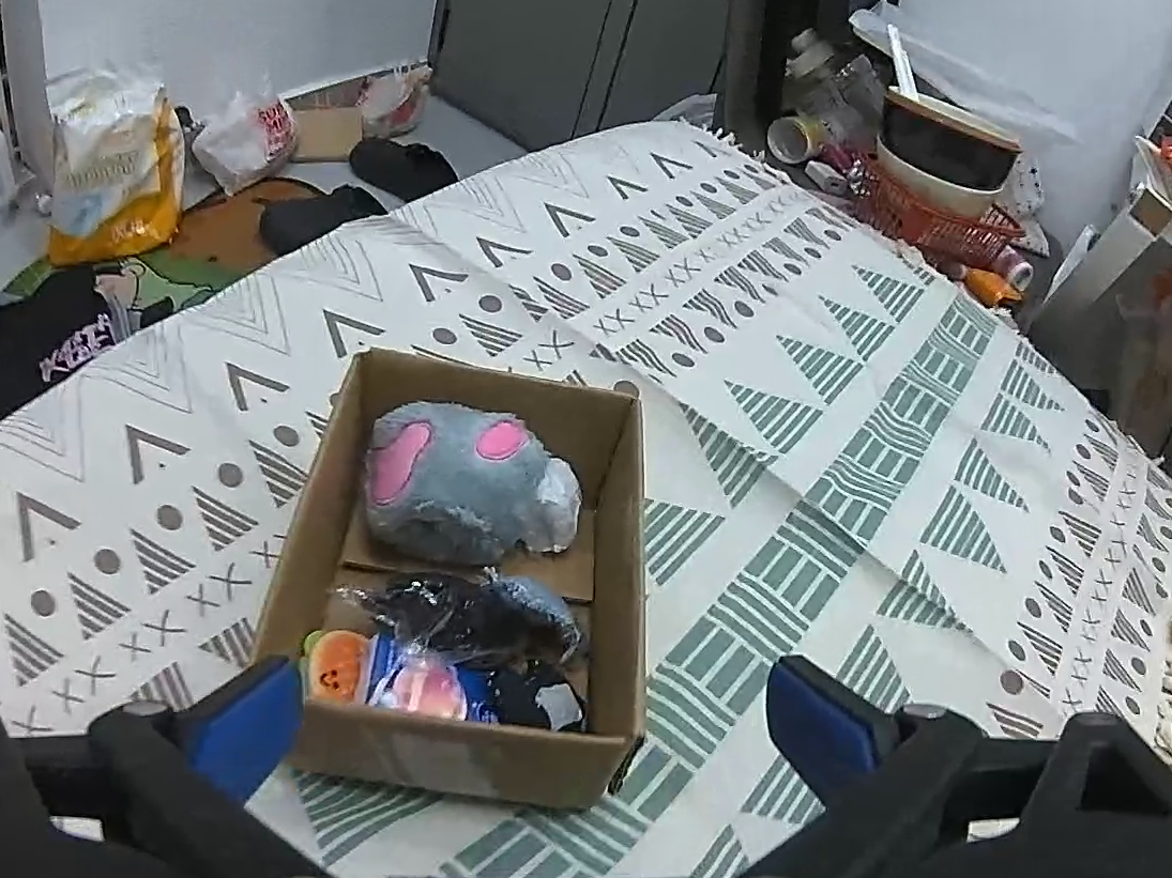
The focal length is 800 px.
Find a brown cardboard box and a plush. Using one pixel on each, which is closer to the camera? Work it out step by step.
Brown cardboard box: pixel (583, 426), depth ~ 43.5 cm
Plush: pixel (465, 483), depth ~ 38.5 cm
Depths: 38.5 < 43.5
Closer to the camera: plush
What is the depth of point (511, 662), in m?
0.375
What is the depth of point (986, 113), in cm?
77.6
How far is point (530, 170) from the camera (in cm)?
71.2
